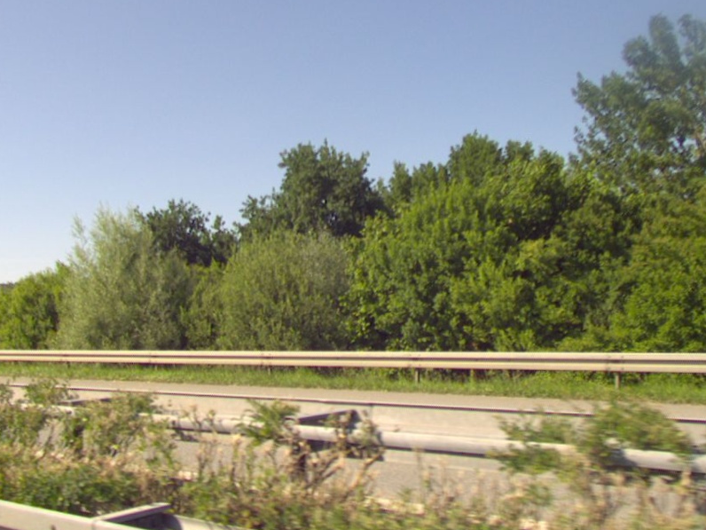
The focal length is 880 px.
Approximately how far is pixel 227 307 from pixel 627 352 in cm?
1150

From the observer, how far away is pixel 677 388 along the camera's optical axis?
1484 centimetres

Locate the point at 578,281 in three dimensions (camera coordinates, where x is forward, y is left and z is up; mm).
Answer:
(20231, -4941, -397)

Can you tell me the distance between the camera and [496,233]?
20916mm

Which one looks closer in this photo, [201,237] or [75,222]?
[75,222]

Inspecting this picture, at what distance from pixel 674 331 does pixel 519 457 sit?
14.9 m

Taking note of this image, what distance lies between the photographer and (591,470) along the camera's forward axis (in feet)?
11.7

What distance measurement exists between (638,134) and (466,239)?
14067 millimetres

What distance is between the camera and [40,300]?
110ft

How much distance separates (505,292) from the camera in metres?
20.2

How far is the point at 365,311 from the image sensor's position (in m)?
22.7

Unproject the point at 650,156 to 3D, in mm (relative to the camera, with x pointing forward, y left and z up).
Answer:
(30693, -9716, 3420)

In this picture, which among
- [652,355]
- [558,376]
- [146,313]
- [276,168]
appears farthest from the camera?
[276,168]

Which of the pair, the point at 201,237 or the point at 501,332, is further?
the point at 201,237

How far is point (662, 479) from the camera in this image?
3.78 metres

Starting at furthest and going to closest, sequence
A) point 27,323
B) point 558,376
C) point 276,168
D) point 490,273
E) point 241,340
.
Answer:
1. point 276,168
2. point 27,323
3. point 241,340
4. point 490,273
5. point 558,376

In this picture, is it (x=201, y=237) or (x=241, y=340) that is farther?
(x=201, y=237)

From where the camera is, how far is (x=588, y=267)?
2065 centimetres

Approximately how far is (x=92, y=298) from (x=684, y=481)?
87.1 ft

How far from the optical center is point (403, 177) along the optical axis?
51.8m

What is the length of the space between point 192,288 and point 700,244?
1544 centimetres

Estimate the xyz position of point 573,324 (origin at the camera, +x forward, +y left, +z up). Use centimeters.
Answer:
(2030, -486, -132)

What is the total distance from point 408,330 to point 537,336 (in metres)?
3.07
